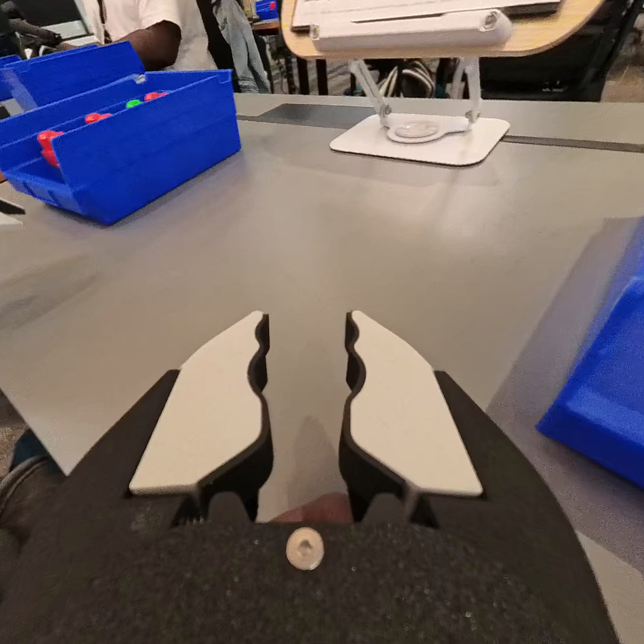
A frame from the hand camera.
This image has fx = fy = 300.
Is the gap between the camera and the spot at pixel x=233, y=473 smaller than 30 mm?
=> No
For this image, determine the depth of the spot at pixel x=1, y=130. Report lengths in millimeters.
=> 413 mm
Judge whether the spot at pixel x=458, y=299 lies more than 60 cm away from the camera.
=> No
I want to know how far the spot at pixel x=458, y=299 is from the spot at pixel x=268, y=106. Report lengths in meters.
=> 0.697 m
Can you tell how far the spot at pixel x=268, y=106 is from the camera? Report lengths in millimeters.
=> 711 mm
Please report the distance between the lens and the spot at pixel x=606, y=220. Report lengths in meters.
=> 0.295 m
